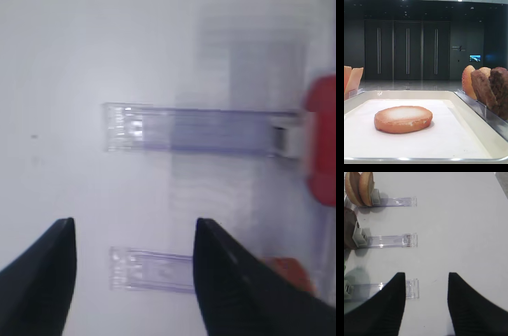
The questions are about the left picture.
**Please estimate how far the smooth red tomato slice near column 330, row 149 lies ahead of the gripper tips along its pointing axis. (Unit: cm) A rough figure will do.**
The smooth red tomato slice near column 330, row 149 lies ahead of the gripper tips, along the gripper axis, by 8 centimetres.

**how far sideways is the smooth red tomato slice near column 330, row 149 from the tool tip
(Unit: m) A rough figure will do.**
The left/right gap between the gripper fingers and the smooth red tomato slice near column 330, row 149 measures 0.11 metres to the right.

